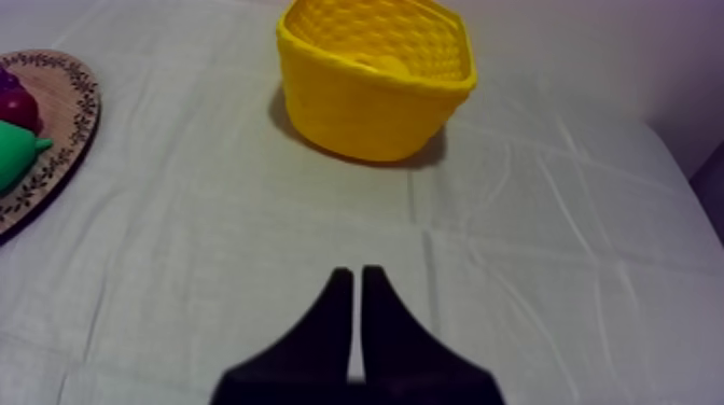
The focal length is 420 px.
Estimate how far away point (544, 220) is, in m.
0.42
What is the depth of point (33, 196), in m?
0.25
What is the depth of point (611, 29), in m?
0.59
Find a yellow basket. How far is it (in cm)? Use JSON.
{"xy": [380, 78], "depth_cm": 30.3}
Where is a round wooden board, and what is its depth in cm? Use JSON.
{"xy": [56, 78], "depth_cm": 34.1}
